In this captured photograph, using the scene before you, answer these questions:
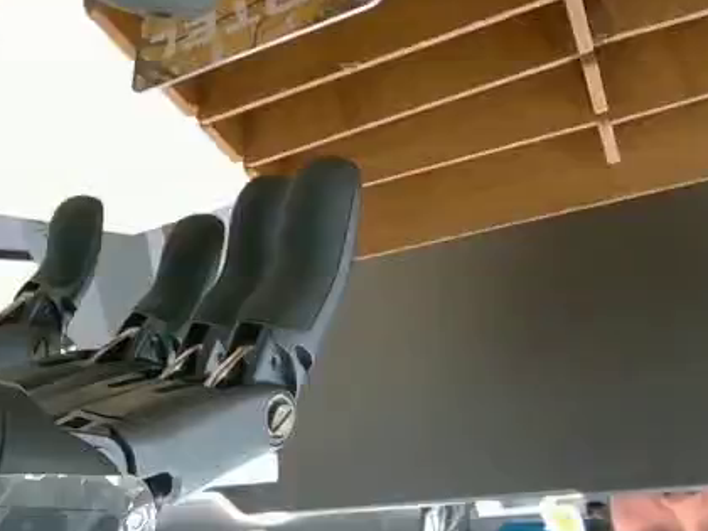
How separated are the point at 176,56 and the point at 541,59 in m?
0.102

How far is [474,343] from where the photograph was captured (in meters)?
0.343

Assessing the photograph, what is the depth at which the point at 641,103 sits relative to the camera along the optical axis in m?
0.212

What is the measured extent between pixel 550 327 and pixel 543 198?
100 mm

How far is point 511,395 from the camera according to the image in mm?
328

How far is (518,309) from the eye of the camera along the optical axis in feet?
1.119

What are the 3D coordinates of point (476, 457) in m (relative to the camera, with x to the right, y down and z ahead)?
(0.049, 0.080, 0.323)

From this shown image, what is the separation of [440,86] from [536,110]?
0.102 feet

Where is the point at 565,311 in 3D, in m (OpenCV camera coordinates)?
(0.088, 0.019, 0.333)

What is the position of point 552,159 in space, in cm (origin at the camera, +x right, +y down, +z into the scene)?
(6.2, -3.4, 24.6)

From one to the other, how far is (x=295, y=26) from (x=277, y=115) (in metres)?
0.096

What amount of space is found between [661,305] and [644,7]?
0.161 m

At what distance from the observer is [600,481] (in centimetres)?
30.3

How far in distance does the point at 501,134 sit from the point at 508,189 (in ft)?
0.101

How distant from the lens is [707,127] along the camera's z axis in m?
0.232

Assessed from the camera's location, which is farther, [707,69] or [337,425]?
[337,425]

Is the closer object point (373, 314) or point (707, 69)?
point (707, 69)

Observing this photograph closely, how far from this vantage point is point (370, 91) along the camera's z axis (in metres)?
0.217

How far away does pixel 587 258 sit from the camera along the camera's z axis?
338 millimetres

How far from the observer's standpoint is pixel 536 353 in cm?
33.1
